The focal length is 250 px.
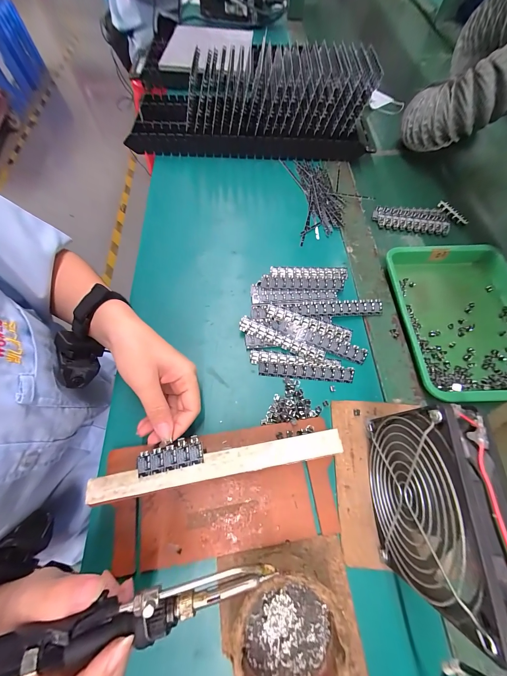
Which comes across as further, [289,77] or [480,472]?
[289,77]

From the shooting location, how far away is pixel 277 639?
0.636 ft

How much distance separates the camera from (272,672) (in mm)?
187

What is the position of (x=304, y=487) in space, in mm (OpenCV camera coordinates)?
(49, 143, 234)

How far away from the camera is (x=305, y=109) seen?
1.349ft

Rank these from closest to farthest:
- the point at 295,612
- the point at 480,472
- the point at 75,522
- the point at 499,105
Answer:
the point at 480,472 → the point at 295,612 → the point at 75,522 → the point at 499,105

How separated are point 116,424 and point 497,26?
811 millimetres

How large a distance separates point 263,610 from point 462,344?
0.352 meters

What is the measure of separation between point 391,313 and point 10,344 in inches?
15.90

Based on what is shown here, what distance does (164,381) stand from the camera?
228 millimetres

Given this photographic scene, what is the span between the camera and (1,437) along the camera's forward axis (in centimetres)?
18.7

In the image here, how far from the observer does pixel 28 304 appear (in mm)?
254

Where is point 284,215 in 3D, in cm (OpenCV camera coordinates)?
(5.0, -19.7, 39.5)

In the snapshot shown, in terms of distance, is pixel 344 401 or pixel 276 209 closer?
pixel 344 401

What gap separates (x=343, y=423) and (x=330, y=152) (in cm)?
46.2

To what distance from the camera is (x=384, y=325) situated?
12.47 inches

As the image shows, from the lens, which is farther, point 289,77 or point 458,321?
point 289,77

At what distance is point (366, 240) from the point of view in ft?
1.241

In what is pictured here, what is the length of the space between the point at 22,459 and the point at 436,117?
0.682m

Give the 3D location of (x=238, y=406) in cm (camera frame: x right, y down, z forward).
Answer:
(-1.7, 7.5, 27.0)

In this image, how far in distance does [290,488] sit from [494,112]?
60.1cm

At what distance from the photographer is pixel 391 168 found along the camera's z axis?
499 mm

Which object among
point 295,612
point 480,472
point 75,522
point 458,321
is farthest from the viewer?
point 458,321
